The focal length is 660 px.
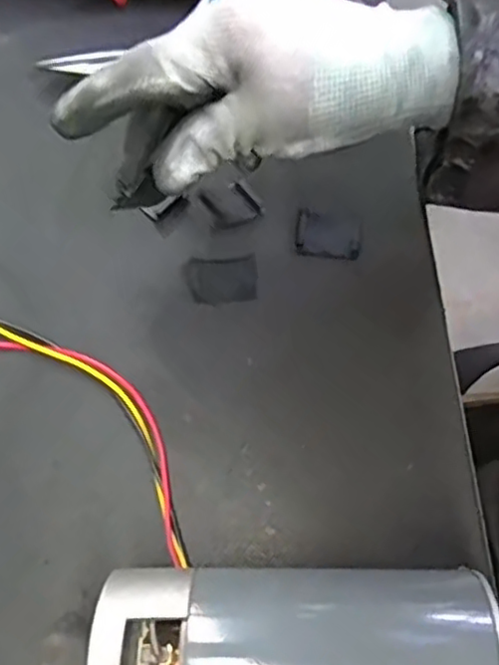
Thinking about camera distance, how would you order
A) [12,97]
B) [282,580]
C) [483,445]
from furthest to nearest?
1. [12,97]
2. [483,445]
3. [282,580]

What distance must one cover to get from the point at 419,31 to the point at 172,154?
0.387 ft

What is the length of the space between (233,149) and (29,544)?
0.727ft

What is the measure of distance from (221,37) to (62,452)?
21.5 centimetres

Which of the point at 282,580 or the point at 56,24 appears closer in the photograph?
the point at 282,580

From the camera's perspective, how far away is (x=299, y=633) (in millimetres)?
267

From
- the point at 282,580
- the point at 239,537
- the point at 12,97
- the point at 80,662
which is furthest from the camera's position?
the point at 12,97

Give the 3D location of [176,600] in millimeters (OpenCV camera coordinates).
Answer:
(-30, 110, 261)

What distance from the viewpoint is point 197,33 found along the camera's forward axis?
0.279 meters

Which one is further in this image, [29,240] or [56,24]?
[56,24]

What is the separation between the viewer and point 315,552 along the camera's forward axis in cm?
32.8

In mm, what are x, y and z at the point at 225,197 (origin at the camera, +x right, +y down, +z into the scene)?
(-13, -75, 396)

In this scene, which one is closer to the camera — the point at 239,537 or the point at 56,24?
the point at 239,537

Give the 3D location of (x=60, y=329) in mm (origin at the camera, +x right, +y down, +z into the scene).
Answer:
(-104, 0, 376)

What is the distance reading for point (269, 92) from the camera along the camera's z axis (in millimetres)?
285

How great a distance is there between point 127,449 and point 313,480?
100 mm

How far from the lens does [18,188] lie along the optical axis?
409 millimetres

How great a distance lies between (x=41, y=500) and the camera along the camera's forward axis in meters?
0.347

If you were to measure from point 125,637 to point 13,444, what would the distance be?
0.144m

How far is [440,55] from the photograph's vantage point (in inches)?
11.42

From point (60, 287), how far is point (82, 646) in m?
0.203

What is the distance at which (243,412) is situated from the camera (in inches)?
14.01

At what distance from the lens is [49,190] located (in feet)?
1.336
